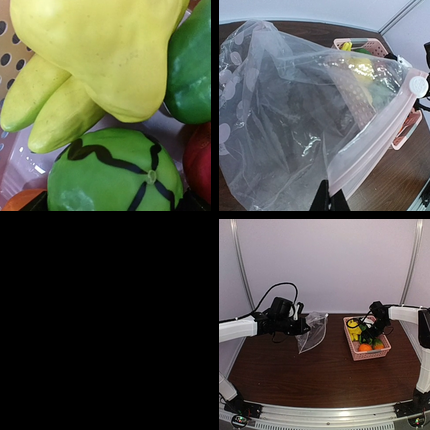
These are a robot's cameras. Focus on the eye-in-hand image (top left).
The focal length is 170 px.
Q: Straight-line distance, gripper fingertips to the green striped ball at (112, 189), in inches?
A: 1.4
